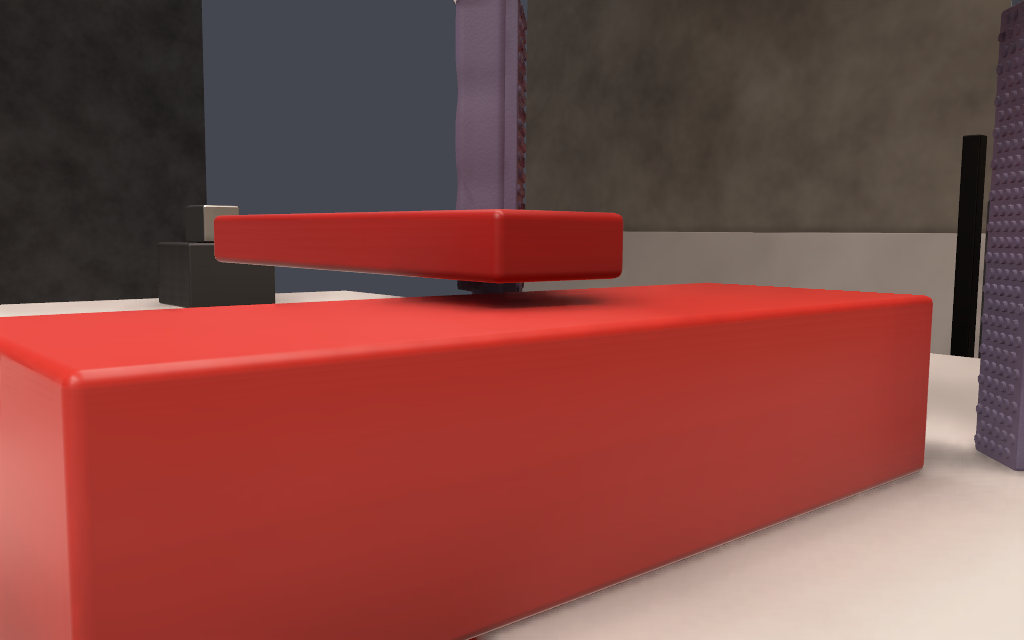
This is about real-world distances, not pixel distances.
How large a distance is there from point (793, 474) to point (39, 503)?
13.9cm

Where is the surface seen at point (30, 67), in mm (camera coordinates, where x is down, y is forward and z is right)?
(-1498, 5187, -2856)

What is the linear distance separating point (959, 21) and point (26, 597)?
91.54 inches

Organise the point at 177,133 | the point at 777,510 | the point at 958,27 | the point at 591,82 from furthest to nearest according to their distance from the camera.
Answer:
the point at 177,133
the point at 591,82
the point at 958,27
the point at 777,510

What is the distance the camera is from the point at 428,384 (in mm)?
118

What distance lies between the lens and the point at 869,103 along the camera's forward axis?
7.214 feet

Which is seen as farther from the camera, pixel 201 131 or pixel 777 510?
pixel 201 131

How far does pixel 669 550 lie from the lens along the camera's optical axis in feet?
0.512

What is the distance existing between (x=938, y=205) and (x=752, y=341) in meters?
2.167

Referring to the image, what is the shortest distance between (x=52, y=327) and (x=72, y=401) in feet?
0.153

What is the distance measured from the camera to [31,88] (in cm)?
519.9

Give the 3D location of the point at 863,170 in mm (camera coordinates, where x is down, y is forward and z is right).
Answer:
(-380, 2221, 893)

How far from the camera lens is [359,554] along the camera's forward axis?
11.3cm

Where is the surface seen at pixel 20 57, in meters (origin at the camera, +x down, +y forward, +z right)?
(-1.546, 5.149, -2.894)

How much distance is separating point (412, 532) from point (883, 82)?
91.99 inches

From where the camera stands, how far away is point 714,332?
160 millimetres

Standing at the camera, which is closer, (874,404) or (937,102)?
(874,404)

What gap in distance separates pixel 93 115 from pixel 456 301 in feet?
19.642

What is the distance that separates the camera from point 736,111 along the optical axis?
8.186ft

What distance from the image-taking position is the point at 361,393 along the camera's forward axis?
11.2 cm

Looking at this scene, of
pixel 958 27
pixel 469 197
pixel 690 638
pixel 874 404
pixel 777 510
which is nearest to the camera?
pixel 690 638

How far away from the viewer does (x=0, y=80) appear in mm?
5092

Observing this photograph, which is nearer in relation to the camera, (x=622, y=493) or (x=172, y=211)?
(x=622, y=493)
